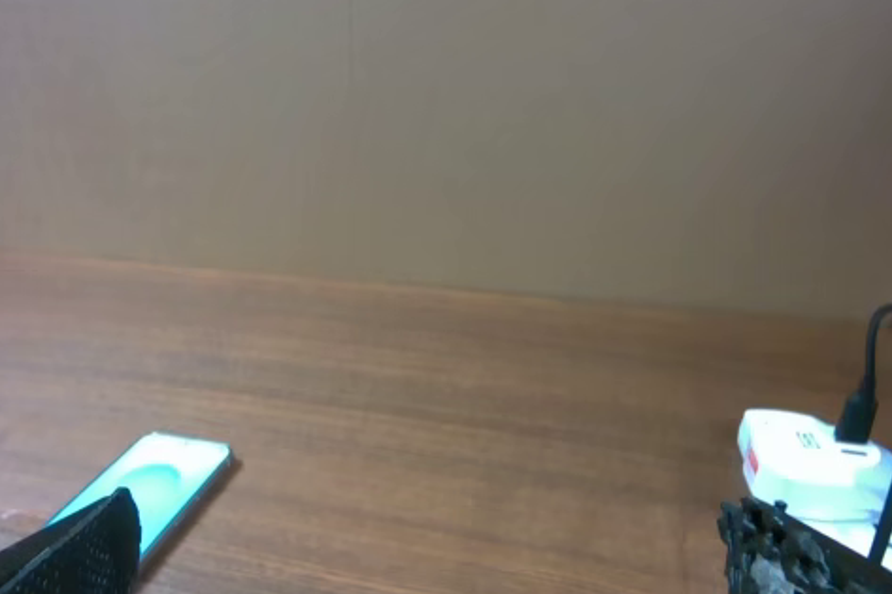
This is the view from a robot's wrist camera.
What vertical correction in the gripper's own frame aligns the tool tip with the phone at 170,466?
0.178 m down.

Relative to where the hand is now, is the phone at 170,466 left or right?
Left.

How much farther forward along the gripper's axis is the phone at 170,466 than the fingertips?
0.229 m.

